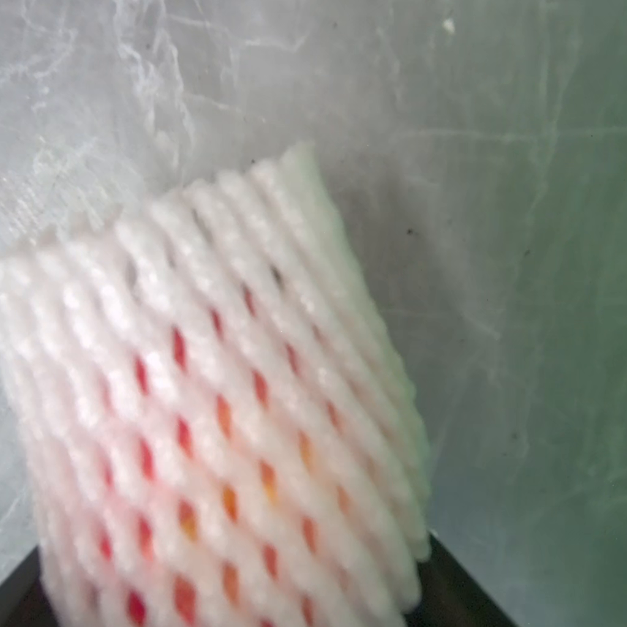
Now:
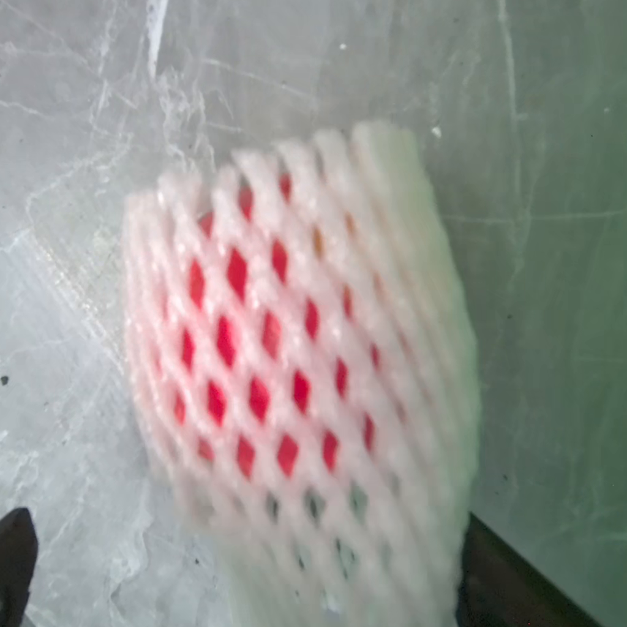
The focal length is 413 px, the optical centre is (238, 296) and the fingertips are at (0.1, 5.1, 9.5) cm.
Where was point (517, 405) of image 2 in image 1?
[531, 355]
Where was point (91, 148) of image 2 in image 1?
[25, 49]
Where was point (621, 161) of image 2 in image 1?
out of view
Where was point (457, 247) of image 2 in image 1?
[469, 170]
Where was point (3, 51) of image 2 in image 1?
out of view
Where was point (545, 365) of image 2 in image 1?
[565, 309]
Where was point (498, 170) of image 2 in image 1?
[521, 74]
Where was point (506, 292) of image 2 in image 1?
[524, 224]
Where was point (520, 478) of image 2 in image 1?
[531, 437]
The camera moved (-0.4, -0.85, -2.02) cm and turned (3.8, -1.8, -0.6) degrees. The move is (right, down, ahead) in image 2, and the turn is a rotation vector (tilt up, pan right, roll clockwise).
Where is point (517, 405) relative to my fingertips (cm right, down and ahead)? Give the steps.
Same point in image 1: (531, 355)
Lens distortion: small
Without the rotation = (531, 355) rotated by (-3.8, 1.8, 0.6) degrees = (554, 388)
Parallax in x = 554 − 517 = 37 px
Pixels from centre = 554 − 238 = 316 px
Depth = (focal length × move right − pixels from centre × move ahead) ÷ parallax = (413 × (-0.4) − 316 × (-2.02)) ÷ 37 = (-165.2 − (-638.32)) ÷ 37 = 473.12 ÷ 37 = 12.8 cm
Right of the camera ≈ 8.7 cm
Down from the camera ≈ 3.1 cm
Offset = (right, down, depth) − fingertips = (8.7, 3.1, 12.8) − (0.1, 5.1, 9.5) = (8.6, -2.0, 3.3) cm
Between the fingers? no
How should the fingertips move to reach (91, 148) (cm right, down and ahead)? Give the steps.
Same point in image 1: (25, 49)
Lens distortion: small
Without the rotation = (25, 49) rotated by (-3.8, 1.8, 0.6) degrees = (51, 86)
Parallax in y = 86 − 148 = -62 px
Pixels from centre = 86 − 296 = -210 px
Depth = (focal length × move down − pixels from centre × move ahead) ÷ parallax = (413 × (-0.85) − (-210) × (-2.02)) ÷ (-62) = (-351.05 − 424.2) ÷ (-62) = -775.25 ÷ (-62) = 12.5 cm
Right of the camera ≈ -4.5 cm
Down from the camera ≈ -4.2 cm
Offset = (right, down, depth) − fingertips = (-4.5, -4.2, 12.5) − (0.1, 5.1, 9.5) = (-4.6, -9.3, 3.0) cm
Between the fingers? no
